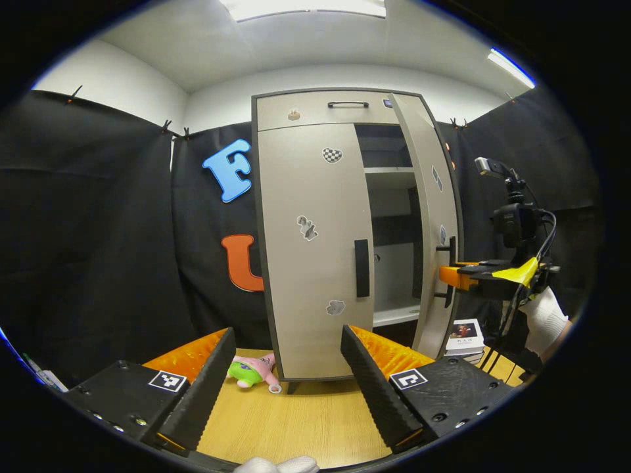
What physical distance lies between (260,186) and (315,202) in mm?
128

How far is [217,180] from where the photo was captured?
2.800ft

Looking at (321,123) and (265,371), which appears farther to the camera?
(265,371)

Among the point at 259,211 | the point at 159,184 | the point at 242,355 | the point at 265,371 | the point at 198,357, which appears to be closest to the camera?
the point at 198,357

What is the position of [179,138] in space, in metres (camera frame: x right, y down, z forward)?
(-0.690, -0.593, 0.821)

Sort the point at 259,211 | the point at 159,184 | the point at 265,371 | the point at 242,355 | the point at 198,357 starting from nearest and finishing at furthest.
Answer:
the point at 198,357 < the point at 259,211 < the point at 265,371 < the point at 159,184 < the point at 242,355

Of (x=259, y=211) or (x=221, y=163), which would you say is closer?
(x=259, y=211)

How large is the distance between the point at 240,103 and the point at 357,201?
1.272 m

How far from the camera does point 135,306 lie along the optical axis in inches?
20.63

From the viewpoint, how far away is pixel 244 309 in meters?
0.854

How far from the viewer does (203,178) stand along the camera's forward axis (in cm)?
85.2

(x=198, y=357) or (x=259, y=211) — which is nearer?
(x=198, y=357)

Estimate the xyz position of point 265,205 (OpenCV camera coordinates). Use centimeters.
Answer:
(-11.0, -7.9, 44.8)

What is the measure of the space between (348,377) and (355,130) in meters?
0.775

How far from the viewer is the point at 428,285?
290 millimetres

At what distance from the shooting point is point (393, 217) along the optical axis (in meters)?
0.742

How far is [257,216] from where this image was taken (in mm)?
447

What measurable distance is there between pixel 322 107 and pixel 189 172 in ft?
2.404

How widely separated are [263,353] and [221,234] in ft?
2.143

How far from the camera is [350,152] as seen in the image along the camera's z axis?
45.9cm

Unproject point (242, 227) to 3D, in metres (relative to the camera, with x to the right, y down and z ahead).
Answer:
(-0.309, -0.044, 0.858)

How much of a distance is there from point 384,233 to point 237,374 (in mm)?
790

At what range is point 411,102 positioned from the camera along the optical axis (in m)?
0.446
